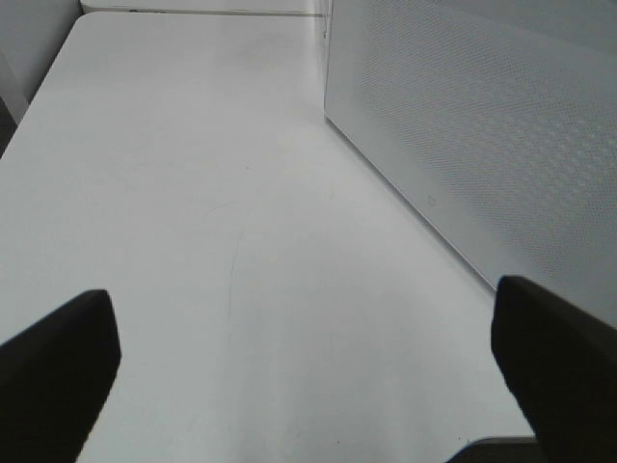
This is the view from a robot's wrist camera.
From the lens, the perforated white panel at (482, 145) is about 342 millimeters away.
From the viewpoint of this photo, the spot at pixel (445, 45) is 339 millimeters away.
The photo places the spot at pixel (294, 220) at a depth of 434 millimeters.
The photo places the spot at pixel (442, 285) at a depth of 394 millimeters.
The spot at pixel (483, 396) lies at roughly 338 millimeters from the camera.
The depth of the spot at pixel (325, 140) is 504 millimeters.
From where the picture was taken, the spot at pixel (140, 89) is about 553 millimeters away.
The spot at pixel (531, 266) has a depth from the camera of 343 millimeters.
